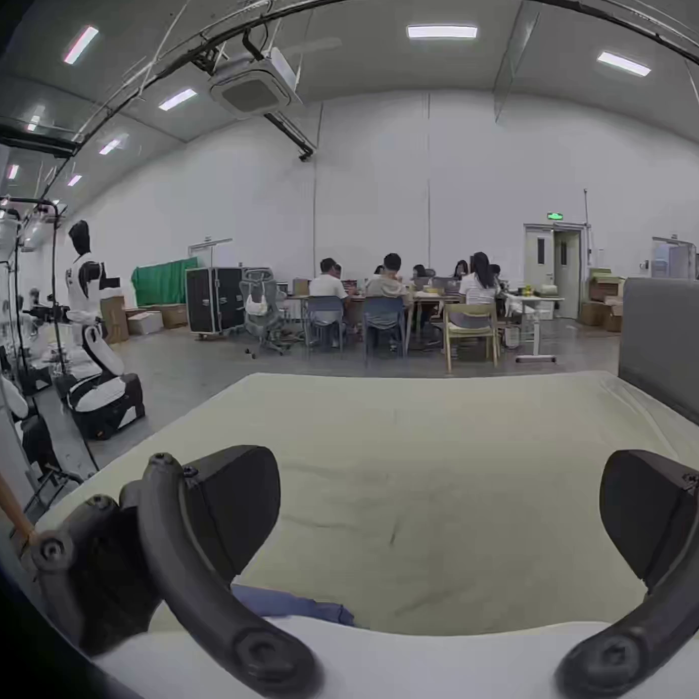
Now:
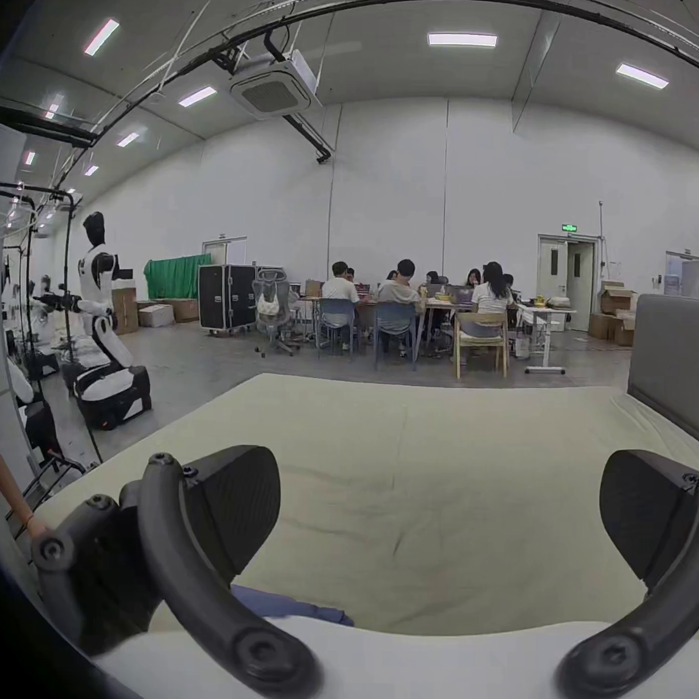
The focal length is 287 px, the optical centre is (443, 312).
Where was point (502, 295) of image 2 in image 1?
[490, 285]
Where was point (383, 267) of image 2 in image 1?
[369, 262]
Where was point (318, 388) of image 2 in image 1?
[309, 386]
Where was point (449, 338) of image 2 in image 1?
[438, 330]
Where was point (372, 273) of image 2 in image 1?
[358, 269]
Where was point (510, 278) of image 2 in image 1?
[497, 268]
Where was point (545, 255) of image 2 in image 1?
[532, 244]
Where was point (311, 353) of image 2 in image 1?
[301, 351]
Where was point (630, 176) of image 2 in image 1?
[614, 163]
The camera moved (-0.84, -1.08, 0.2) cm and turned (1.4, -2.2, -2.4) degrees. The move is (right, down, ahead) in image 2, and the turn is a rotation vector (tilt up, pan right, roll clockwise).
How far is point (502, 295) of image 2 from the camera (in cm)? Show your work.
Same point in image 1: (490, 285)
Lens distortion: small
With the camera's turn undone = (490, 285) rotated by (-1.4, 2.2, 2.4) degrees = (502, 294)
Disparity in y = 294 - 295 = -1 px, too small to triangulate
Depth by eye ≈ 297.9 cm
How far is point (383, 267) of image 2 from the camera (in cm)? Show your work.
Same point in image 1: (369, 262)
Lens distortion: small
With the camera's turn undone = (369, 262) rotated by (-1.4, 2.2, 2.4) degrees = (383, 267)
Disparity in x = 383 - 383 = 0 px, too small to triangulate
Depth by eye ≈ 603.0 cm
